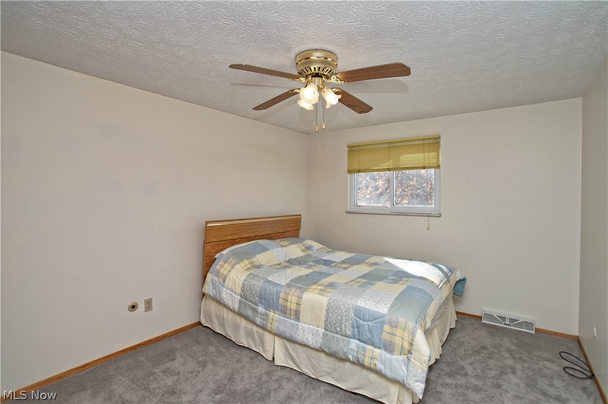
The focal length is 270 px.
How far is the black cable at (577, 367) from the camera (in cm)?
224.4
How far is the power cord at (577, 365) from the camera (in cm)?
224.4
